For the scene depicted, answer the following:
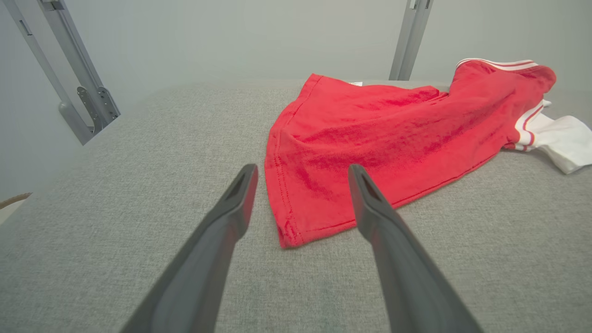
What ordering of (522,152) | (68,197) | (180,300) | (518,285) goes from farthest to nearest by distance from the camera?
(522,152) > (68,197) > (518,285) > (180,300)

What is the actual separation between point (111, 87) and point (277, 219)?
898mm

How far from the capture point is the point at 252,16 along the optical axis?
2.052 ft

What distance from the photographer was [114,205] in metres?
0.203

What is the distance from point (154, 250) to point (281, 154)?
0.136 metres

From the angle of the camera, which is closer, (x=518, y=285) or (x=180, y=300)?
(x=180, y=300)

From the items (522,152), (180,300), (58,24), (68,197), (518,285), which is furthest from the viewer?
(58,24)

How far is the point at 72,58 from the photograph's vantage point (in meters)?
0.658

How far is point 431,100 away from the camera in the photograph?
1.039 ft

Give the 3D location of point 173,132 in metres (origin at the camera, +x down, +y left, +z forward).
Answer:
(-0.037, 0.160, 0.292)

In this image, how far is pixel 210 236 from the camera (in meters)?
0.070

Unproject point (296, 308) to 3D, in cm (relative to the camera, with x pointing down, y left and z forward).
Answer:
(9.9, 0.0, 14.8)

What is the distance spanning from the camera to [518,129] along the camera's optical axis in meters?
0.260

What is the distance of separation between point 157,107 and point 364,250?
366 mm

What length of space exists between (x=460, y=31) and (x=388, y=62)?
21.8 centimetres

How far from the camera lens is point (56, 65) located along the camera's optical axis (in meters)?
0.618

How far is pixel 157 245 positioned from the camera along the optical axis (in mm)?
175

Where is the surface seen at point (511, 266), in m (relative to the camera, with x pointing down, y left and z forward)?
(0.080, -0.163, 0.162)

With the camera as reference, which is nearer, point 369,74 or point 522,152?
point 522,152

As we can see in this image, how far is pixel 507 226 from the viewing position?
183mm

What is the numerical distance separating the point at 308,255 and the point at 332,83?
0.292m

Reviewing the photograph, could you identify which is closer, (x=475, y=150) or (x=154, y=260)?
(x=154, y=260)

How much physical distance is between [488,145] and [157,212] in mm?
342
